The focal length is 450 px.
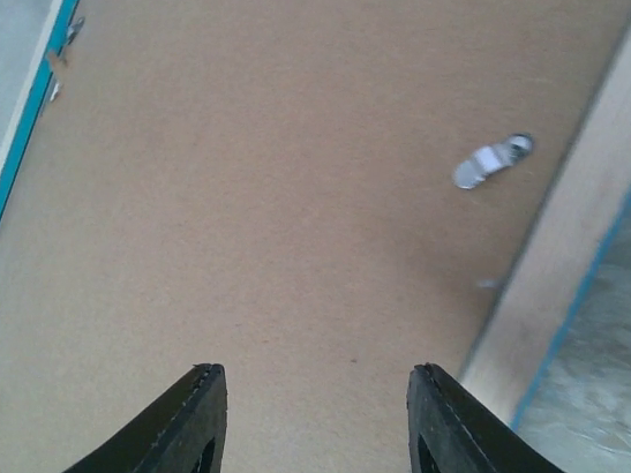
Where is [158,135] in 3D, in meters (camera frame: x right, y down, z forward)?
(-0.082, -0.053, 0.234)

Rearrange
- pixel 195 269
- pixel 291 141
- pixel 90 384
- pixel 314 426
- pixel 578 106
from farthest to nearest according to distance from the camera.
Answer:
pixel 90 384 → pixel 195 269 → pixel 291 141 → pixel 314 426 → pixel 578 106

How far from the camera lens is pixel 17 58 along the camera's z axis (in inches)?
13.91

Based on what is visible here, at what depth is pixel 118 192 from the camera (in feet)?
0.812

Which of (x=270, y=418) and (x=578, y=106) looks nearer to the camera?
(x=578, y=106)

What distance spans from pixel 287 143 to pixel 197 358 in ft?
0.330

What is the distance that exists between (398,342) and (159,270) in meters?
0.126

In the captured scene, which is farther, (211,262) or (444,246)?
(211,262)

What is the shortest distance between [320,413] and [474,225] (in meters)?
0.085

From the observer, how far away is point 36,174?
0.998 feet

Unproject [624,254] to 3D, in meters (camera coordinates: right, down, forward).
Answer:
(0.082, 0.005, 0.119)

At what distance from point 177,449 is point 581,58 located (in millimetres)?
145

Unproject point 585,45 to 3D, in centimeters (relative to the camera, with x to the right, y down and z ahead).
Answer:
(7.9, -5.6, 13.1)

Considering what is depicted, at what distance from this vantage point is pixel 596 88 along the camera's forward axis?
128 mm

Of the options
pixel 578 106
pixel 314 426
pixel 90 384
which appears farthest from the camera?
pixel 90 384

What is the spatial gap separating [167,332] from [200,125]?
0.100m

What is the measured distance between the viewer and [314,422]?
16.2cm

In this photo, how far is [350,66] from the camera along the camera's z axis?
175 mm

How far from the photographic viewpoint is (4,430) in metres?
0.280

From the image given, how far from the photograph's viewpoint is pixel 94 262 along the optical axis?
0.251 metres

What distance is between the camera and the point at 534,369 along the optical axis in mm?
126

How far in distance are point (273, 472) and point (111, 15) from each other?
275mm
